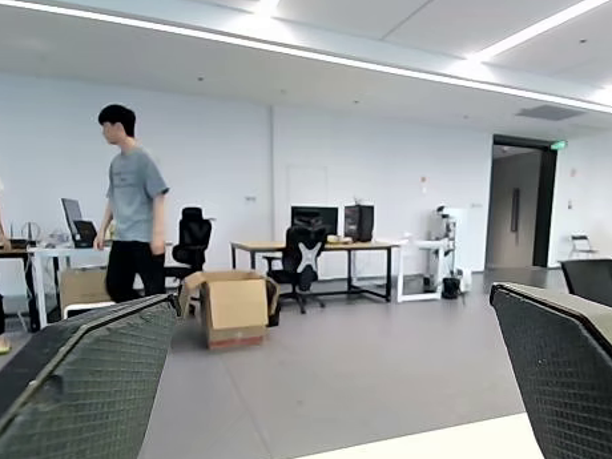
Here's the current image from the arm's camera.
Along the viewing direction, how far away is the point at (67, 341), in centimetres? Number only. 6.3
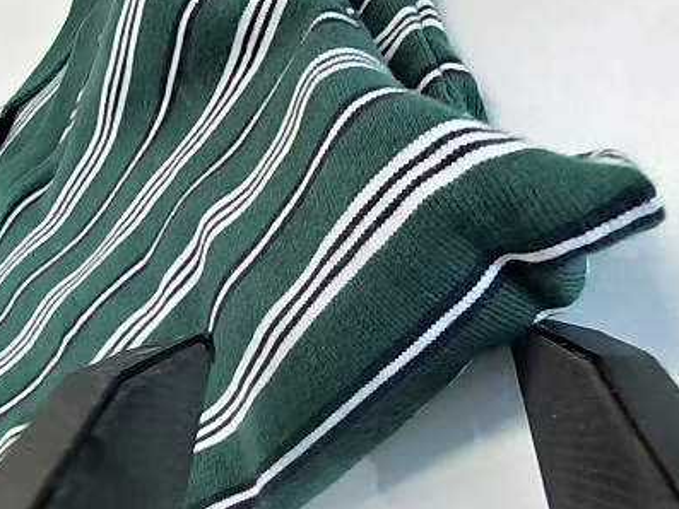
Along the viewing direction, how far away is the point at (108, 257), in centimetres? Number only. 18.2
